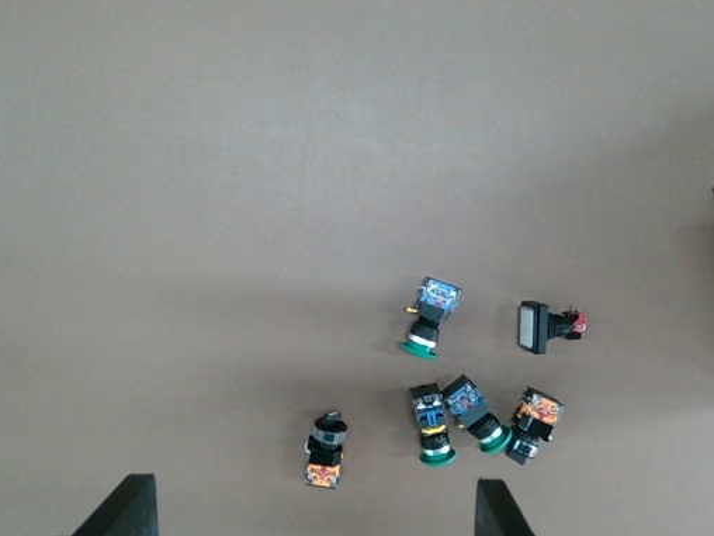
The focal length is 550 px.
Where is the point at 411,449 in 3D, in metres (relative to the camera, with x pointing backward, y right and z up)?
(-0.577, 0.058, -0.196)

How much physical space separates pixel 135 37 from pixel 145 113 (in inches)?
2.81

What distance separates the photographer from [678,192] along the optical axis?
1.823 ft

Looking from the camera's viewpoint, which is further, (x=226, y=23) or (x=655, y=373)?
(x=655, y=373)

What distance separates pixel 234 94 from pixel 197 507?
17.12 inches

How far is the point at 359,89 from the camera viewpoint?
0.540 meters

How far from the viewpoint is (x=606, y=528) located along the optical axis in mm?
591

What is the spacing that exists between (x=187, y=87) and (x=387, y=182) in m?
0.216

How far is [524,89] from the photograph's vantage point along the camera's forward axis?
1.783 feet

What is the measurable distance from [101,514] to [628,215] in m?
0.561

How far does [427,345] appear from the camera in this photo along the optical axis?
0.537m

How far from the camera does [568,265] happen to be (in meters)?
0.561

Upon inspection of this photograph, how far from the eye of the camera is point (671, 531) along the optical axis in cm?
59.3

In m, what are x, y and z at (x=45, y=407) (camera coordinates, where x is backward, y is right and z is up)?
(-0.565, -0.329, -0.147)

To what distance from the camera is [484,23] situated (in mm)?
537

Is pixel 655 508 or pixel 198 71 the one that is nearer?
pixel 198 71

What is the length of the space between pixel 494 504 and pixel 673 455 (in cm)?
57.4

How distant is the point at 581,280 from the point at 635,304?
2.56 inches

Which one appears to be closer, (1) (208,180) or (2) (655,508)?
(1) (208,180)

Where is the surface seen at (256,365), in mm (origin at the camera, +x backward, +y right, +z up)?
(-565, -105, -102)

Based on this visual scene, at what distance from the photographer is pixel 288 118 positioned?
0.542m
